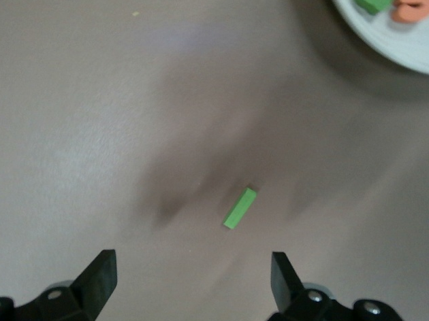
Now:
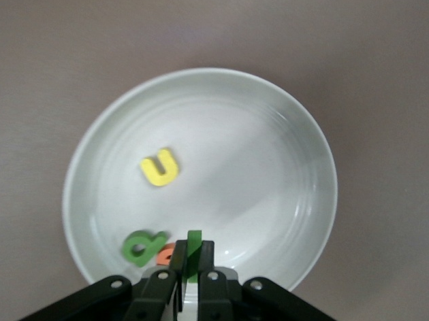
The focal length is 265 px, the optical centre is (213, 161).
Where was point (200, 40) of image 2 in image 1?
out of view
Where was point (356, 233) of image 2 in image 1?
out of view
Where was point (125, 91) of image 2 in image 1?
out of view
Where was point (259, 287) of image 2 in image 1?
on the gripper
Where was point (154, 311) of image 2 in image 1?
on the gripper
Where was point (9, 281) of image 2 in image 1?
[229, 65]
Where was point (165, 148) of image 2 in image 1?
out of view
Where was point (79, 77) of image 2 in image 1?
out of view
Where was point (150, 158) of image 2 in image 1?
out of view
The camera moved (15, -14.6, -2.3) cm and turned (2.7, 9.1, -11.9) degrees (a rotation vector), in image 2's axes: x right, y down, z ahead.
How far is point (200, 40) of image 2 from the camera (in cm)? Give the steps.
Same point in image 1: out of view, so can't triangulate
Depth by eye ≈ 18.9 cm
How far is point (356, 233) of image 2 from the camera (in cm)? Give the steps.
Same point in image 1: out of view, so can't triangulate
Depth by eye ≈ 24.6 cm
